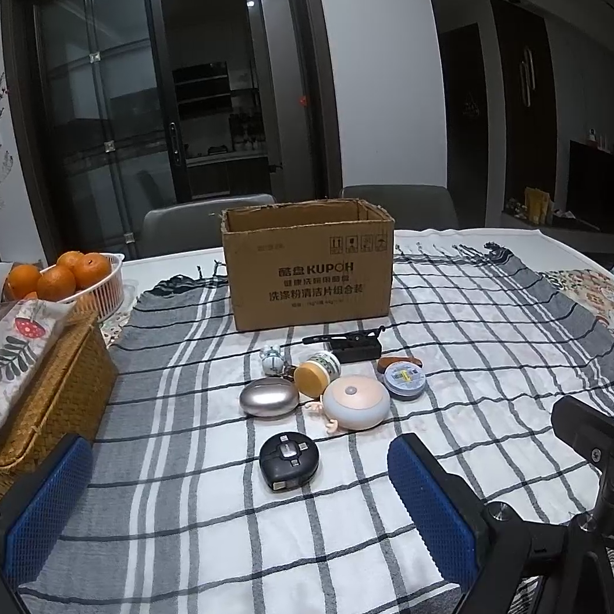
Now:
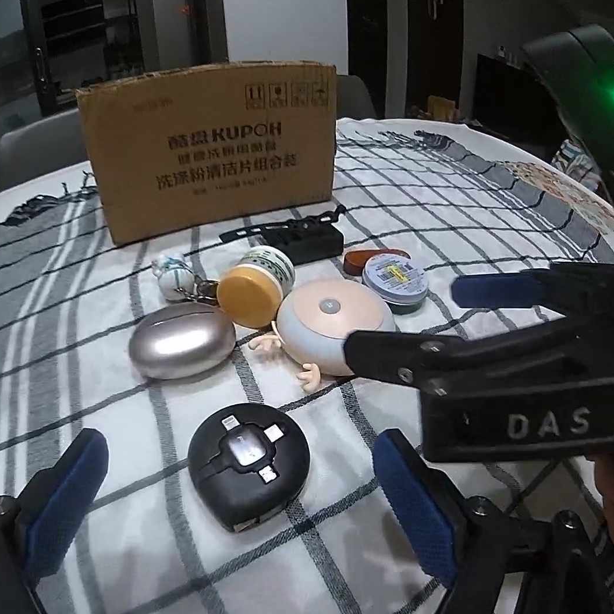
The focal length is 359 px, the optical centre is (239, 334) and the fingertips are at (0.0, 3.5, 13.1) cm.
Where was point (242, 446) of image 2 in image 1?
[286, 449]
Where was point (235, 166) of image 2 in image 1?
[320, 290]
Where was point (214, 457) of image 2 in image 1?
[271, 452]
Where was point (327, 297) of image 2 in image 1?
[350, 385]
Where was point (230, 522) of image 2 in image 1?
[272, 485]
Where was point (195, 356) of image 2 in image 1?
[274, 406]
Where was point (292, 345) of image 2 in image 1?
[326, 408]
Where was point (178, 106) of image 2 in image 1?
[286, 249]
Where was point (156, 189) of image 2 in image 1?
[268, 300]
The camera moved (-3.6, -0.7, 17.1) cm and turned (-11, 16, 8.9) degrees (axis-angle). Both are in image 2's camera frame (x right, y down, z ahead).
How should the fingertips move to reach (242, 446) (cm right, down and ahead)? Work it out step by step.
Match in image 1: (286, 449)
Lens distortion: small
With the camera's turn undone = (286, 449) rotated by (11, -16, -8.9) degrees = (197, 376)
Shift in y = 376 - 446 = -70 px
Pixels from centre = 376 - 334 = 42 px
Depth = (focal length * move down - pixels from centre * move ahead) / shift = (359 * (-0.7) - 42 * 17.1) / (-70) = (-251.3 - 718.2) / (-70) = -969.5 / (-70) = 13.8 cm
Right of the camera = (x - centre x) * depth / focal length = (242 - 239) * 13.8 / 359 = 0.1 cm
Down from the camera = (y - centre y) * depth / focal length = (446 - 334) * 13.8 / 359 = 4.3 cm
From the fingertips = (right, down, depth) - fingertips = (0.1, 4.3, 13.8) - (0.0, 3.5, 13.1) = (0.1, 0.8, 0.7) cm
Between the fingers? maybe
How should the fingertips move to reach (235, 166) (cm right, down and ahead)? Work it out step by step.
Match in image 1: (320, 290)
Lens distortion: too large to triangulate
Depth by eye ≈ 29.7 cm
Right of the camera ≈ -0.4 cm
Down from the camera ≈ -15.2 cm
From the fingertips = (right, down, depth) - fingertips = (-0.4, -15.2, 29.7) - (0.0, 3.5, 13.1) = (-0.4, -18.7, 16.6) cm
Between the fingers? no
